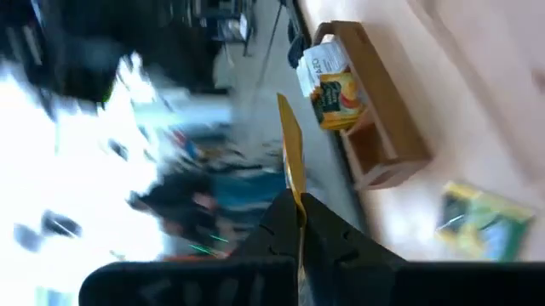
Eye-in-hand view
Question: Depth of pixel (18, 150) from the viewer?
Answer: 91.4 in

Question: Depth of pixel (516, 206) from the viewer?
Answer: 9.1 in

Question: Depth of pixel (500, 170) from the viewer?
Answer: 9.5 in

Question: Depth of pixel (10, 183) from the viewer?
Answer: 90.1 in

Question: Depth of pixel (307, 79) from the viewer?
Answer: 16.9 in

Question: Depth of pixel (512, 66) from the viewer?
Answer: 8.9 in

